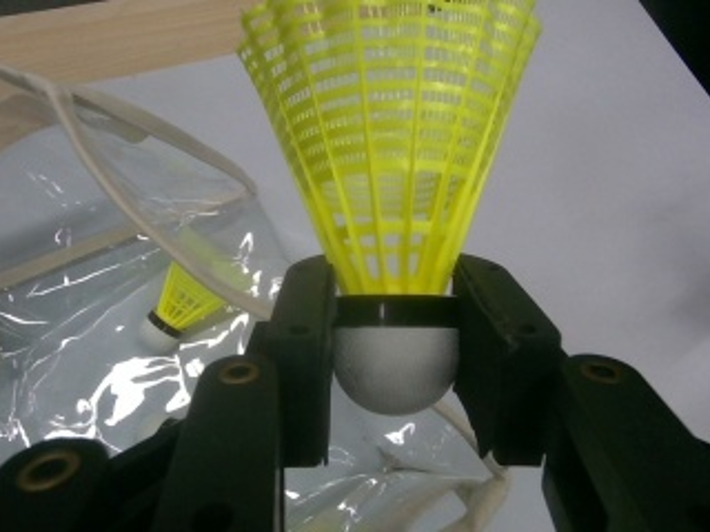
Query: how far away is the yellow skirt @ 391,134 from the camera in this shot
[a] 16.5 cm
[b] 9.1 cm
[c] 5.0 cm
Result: b
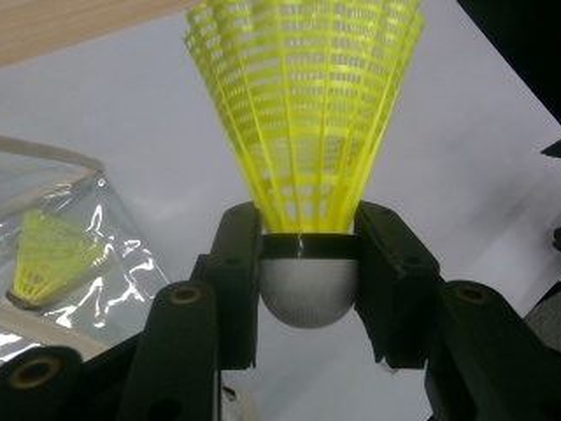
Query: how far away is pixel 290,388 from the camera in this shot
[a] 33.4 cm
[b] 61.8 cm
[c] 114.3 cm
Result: a
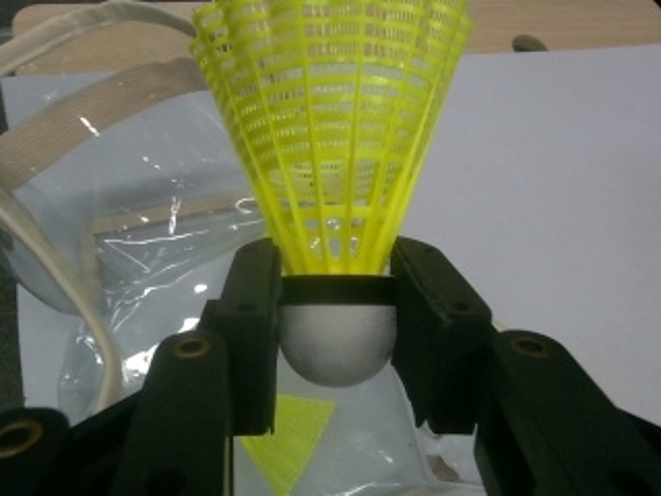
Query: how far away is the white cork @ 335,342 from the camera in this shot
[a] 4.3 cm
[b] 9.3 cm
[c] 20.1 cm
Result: b
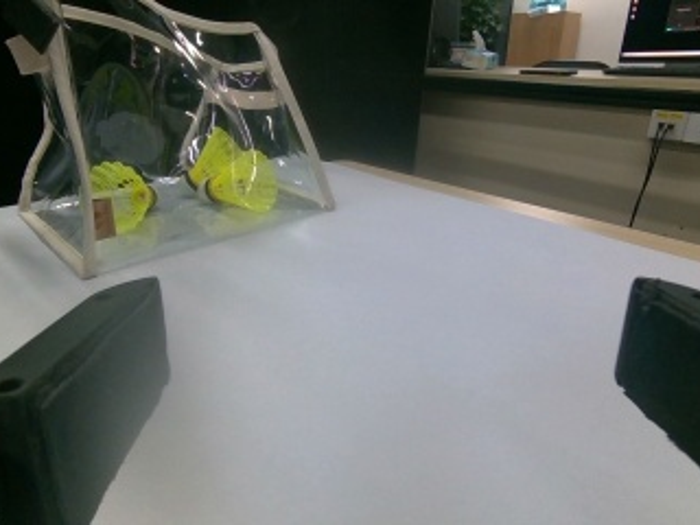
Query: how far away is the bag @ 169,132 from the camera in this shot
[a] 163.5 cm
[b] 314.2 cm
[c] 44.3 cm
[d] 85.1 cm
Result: c
